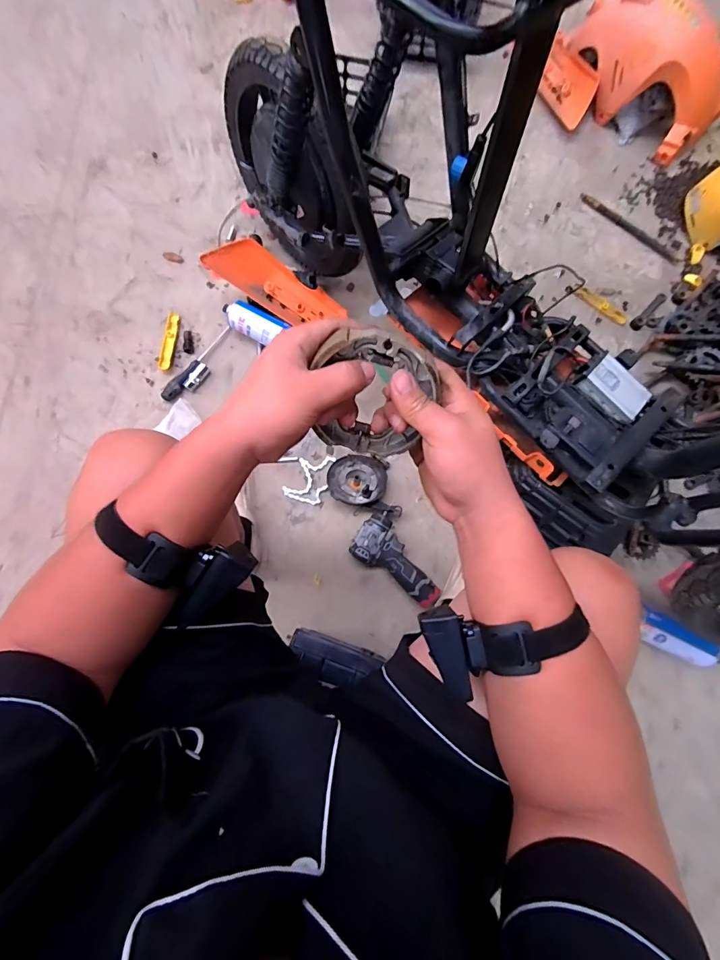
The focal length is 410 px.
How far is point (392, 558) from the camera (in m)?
0.84
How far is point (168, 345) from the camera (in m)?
0.97
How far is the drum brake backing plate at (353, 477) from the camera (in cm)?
89.2
